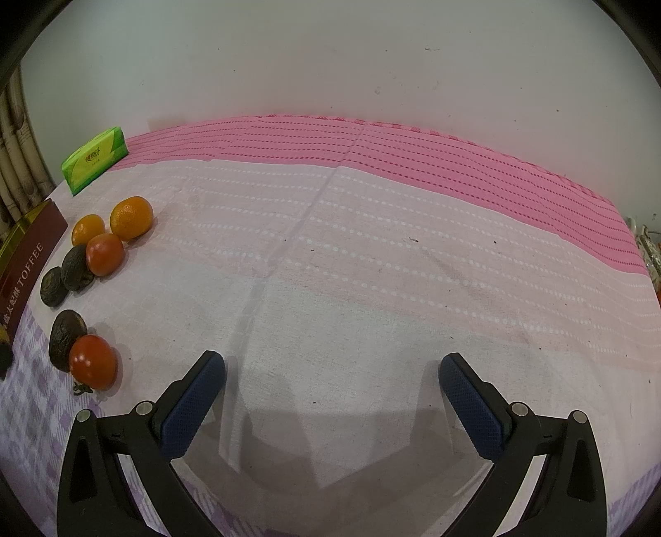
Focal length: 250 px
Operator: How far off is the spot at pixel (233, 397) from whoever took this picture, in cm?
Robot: about 10.0 centimetres
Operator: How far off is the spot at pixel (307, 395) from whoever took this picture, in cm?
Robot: about 10.3 centimetres
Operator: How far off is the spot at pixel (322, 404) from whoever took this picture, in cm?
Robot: about 10.0 centimetres
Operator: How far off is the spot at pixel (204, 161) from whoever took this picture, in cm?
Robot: about 23.6 centimetres
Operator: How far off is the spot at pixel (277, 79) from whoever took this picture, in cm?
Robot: about 27.1 centimetres
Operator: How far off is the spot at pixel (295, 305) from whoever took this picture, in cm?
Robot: about 13.0 centimetres
